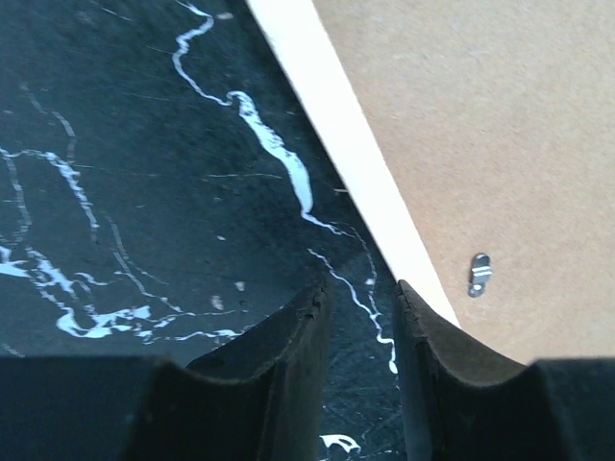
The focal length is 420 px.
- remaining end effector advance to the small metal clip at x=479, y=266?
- 0.8 inches
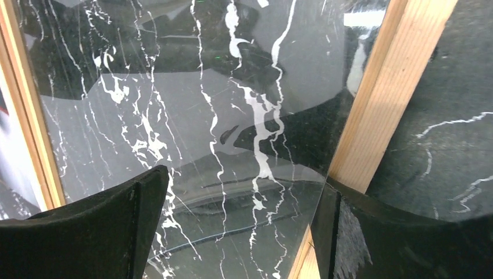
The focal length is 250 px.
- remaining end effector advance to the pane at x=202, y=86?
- 2.1 inches
